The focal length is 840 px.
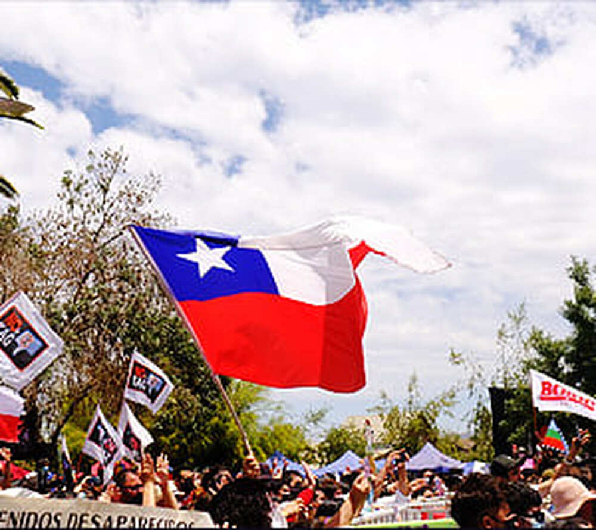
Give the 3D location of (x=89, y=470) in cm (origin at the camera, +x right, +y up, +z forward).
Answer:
(-840, -828, 3397)

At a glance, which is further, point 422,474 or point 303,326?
point 422,474

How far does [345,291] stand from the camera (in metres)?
8.16

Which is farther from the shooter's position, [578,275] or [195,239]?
[578,275]

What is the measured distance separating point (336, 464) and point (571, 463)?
78.6 ft

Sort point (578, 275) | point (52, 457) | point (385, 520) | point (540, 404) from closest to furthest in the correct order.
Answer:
point (385, 520)
point (540, 404)
point (52, 457)
point (578, 275)

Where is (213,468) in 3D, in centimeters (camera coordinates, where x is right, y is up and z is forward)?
(-78, -187, 778)

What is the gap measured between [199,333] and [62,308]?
23887 mm

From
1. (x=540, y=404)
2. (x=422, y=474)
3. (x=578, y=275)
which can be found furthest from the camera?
(x=578, y=275)

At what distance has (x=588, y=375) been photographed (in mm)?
40312

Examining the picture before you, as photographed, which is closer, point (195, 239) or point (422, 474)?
point (195, 239)

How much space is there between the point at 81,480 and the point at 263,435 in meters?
35.3

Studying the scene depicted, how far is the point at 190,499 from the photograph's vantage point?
8.44 metres

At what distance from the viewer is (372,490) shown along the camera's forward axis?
31.2 feet

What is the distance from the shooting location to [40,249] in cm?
3080

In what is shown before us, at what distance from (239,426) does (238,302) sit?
1.51 meters

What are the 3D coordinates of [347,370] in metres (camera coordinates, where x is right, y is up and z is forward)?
(0.46, -0.98, 7.87)

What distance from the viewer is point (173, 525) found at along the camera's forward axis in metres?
4.84

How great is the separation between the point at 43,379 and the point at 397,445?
28706mm

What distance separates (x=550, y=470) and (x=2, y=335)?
301 inches

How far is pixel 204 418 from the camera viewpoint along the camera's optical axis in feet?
120

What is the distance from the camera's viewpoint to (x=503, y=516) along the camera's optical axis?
483 centimetres

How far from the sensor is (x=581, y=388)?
132ft
